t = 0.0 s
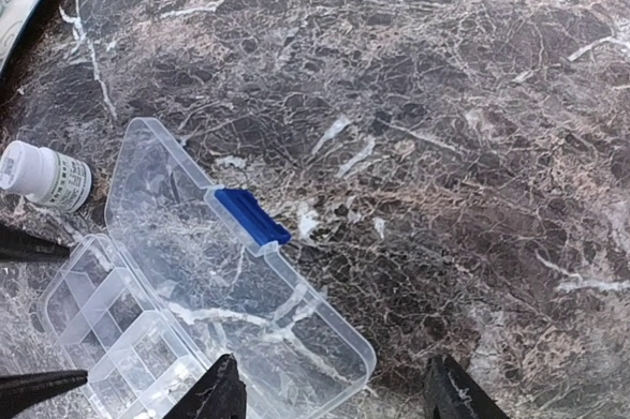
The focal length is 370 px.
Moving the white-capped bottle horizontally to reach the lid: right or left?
right

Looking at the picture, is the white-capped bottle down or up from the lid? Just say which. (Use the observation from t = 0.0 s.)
up

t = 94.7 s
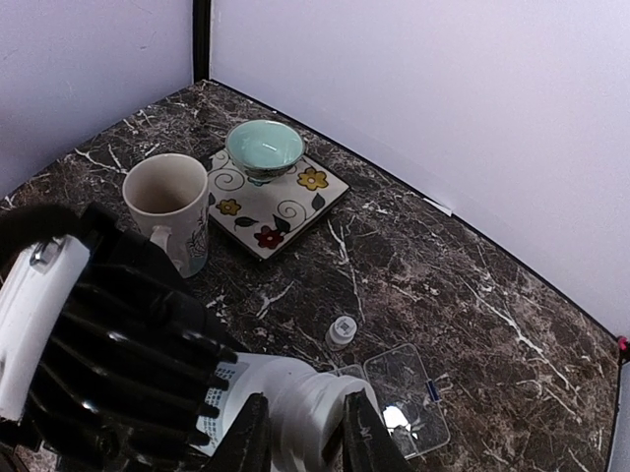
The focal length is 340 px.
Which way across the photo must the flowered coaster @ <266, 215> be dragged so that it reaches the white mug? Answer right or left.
left

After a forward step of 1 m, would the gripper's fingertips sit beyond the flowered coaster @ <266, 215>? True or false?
true

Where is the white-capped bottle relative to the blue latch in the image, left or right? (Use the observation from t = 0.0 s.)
left

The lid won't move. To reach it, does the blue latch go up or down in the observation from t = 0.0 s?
down

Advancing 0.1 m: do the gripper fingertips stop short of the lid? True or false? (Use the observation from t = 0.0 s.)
false

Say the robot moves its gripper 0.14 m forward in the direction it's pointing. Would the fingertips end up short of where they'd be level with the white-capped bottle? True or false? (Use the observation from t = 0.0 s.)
false

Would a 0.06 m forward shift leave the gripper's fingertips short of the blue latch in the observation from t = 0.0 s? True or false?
false

